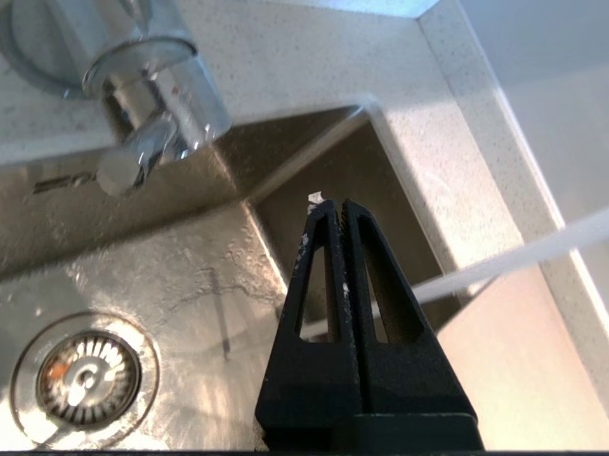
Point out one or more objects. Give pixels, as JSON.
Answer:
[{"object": "thin side lever", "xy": [116, 180]}]

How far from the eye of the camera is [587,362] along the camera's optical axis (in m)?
0.508

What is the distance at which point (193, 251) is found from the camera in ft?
1.629

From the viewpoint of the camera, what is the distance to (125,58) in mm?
196

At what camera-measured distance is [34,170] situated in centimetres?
23.9

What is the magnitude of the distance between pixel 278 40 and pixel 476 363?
0.344 m

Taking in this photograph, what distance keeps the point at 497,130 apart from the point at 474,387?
334mm

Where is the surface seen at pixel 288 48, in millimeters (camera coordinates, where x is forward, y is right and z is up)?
(391, -15, 170)

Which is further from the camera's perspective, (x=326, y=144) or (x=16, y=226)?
(x=326, y=144)

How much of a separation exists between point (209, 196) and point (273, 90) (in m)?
0.162

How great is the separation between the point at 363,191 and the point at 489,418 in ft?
0.817

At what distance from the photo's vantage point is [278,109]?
35.2 cm

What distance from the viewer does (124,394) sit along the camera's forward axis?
399mm

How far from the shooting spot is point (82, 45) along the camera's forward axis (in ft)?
0.645

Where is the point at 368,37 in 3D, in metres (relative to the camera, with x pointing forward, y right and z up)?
(0.478, 0.074, 0.220)

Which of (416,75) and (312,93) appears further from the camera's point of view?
(416,75)

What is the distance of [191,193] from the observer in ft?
1.425

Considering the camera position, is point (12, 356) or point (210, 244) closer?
point (12, 356)
